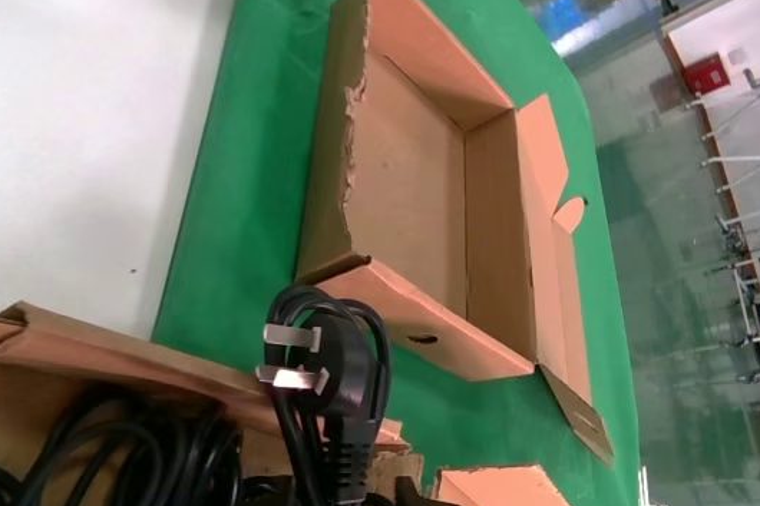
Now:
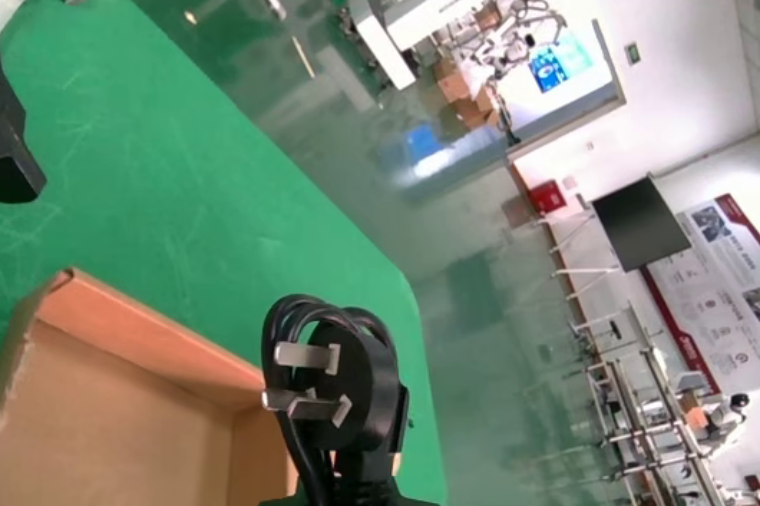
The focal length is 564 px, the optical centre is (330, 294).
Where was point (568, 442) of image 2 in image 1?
[703, 341]
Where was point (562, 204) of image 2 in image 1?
[725, 82]
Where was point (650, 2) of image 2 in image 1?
out of view
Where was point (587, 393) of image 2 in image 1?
[731, 292]
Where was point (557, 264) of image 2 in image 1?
[709, 152]
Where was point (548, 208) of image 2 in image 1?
[706, 88]
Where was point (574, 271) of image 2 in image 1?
[730, 159]
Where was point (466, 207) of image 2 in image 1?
[610, 85]
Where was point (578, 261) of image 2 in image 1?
[737, 148]
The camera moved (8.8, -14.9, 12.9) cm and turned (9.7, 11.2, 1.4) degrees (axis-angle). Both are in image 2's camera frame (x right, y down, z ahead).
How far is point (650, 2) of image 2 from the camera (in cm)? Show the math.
Match in image 1: out of view, so can't triangulate
Estimated depth ≈ 551.0 cm
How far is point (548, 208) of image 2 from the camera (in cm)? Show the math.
Match in image 1: (706, 88)
Lens distortion: small
Corrected for the turn = (706, 88) rotated by (-9.7, -11.2, -1.4) degrees = (548, 199)
Shift in y = 199 − 208 = -9 px, too small to triangulate
Estimated depth ≈ 636.6 cm
